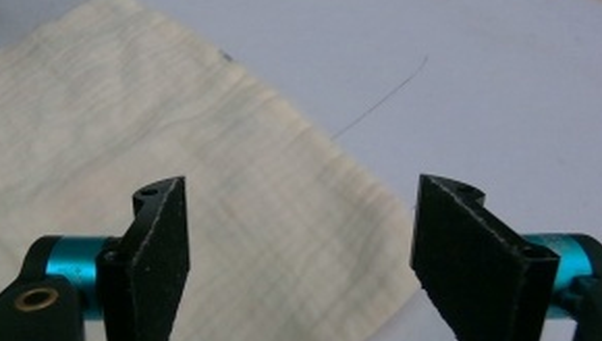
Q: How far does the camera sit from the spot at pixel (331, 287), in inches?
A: Somewhere near 7.5in.
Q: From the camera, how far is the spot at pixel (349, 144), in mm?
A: It's 234mm away.
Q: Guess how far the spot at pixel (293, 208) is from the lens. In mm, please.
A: Maybe 212mm.
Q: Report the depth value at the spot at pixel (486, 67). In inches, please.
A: Somewhere near 10.4in.
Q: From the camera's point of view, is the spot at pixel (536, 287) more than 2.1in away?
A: Yes.
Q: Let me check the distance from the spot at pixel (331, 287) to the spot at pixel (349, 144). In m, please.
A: About 0.078m, straight-line.
